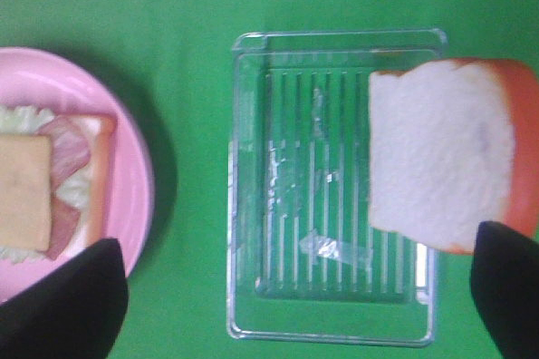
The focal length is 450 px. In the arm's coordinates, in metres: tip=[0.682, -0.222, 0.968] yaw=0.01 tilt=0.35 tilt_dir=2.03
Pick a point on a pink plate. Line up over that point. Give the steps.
Pink plate: pixel (37, 77)
Spot straight below the gripper: (329, 173)
Gap right in the picture ≈ -0.222 m
Gap up in the picture ≈ 0.070 m
Picture right, in the arm's axes = (cos(yaw), sin(yaw)) = (cos(0.01), sin(0.01)) = (1.000, 0.010)
Picture up, in the arm's axes = (-sin(yaw), cos(yaw)) = (-0.010, 1.000)
Move = gap right * picture right + gap up * picture up = -0.222 * (1.000, 0.010) + 0.070 * (-0.010, 1.000) = (-0.223, 0.068) m
New position = tip + move = (0.682, -0.222) + (-0.223, 0.068) = (0.459, -0.154) m
Distance to move = sqrt((-0.223)^2 + 0.068^2) = 0.233 m
Lined up before moving (within 0.02 m)? 0.233 >= 0.02, so no
